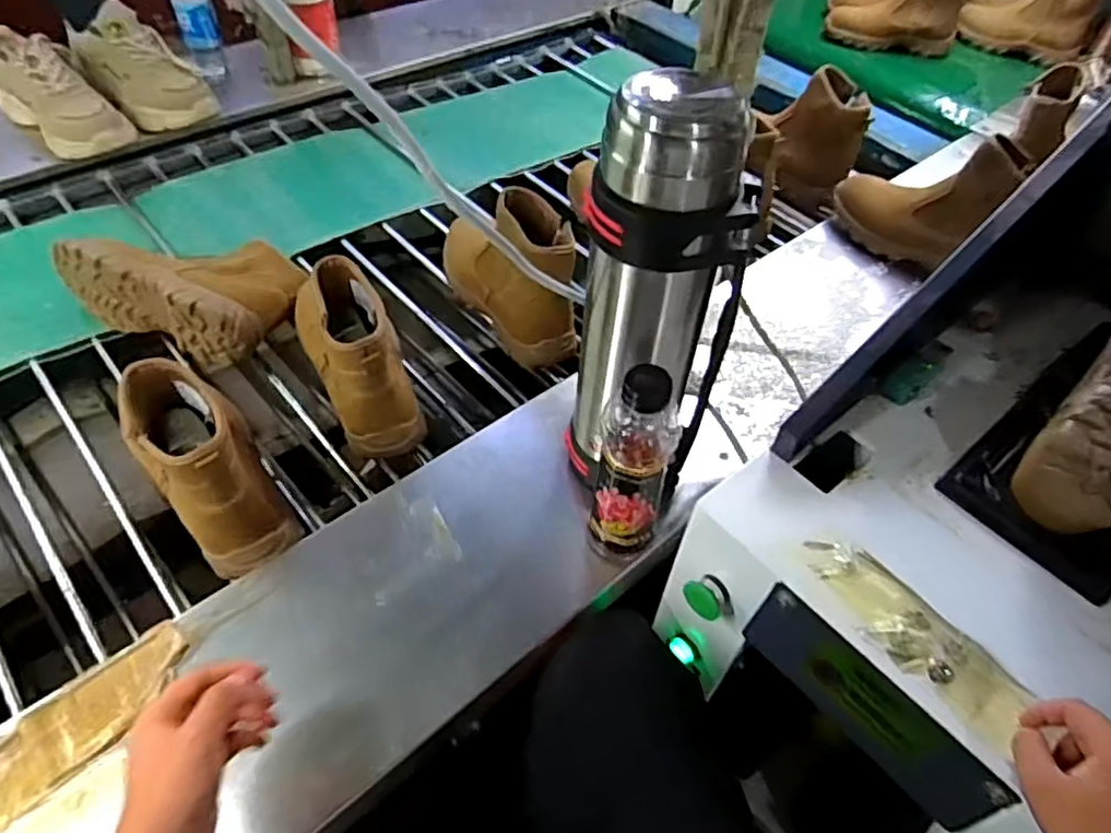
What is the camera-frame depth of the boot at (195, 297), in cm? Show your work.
Edge pixels: (57, 273), (307, 276)
Real span parallel to the image plane ≈ 32.0 cm
Apparent span = √((307 − 57)² + (276 − 273)²) = 250 px
Focal length ≈ 690 px
Depth = focal length × real span / apparent span = 690 × 32.0 / 250 = 88.3 cm
